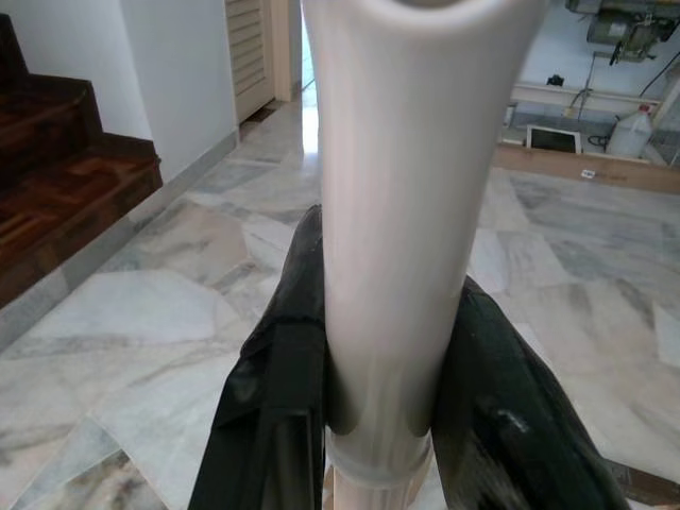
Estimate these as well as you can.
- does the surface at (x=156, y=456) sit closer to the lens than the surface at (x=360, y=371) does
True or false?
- false
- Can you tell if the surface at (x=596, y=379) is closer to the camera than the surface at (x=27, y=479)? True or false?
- false
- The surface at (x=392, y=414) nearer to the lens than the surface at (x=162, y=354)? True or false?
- true
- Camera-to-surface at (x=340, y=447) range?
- 8.4 centimetres
